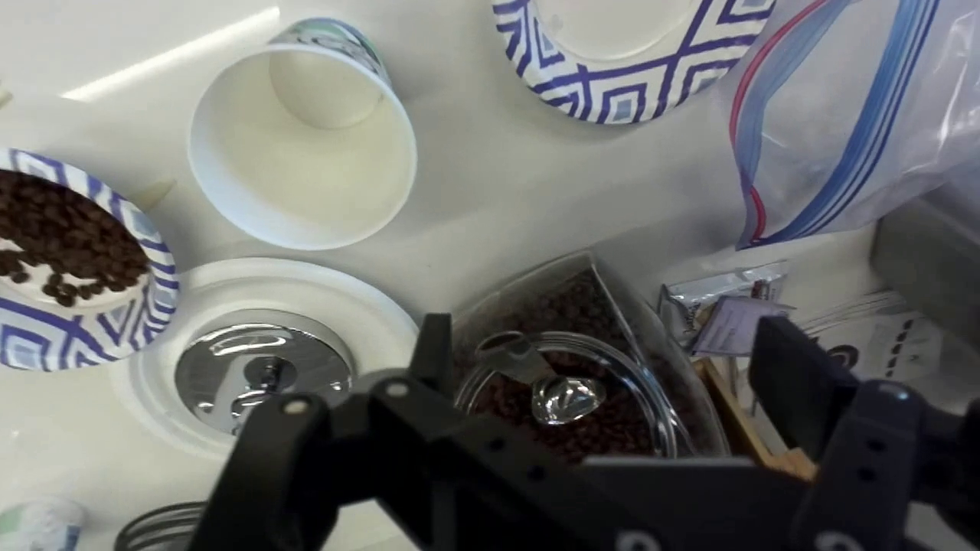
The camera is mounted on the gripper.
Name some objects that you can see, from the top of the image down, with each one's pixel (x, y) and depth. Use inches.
- patterned paper plate: [594, 61]; 12.9 in
- clear ziplock bag: [841, 113]; 11.2 in
- white paper cup: [305, 141]; 12.9 in
- clear container: [574, 293]; 13.3 in
- silver packet: [684, 308]; 17.8 in
- patterned paper plate: [37, 333]; 13.9 in
- white plate: [378, 334]; 16.9 in
- round silver lid: [240, 360]; 16.5 in
- metal scoop: [556, 399]; 12.7 in

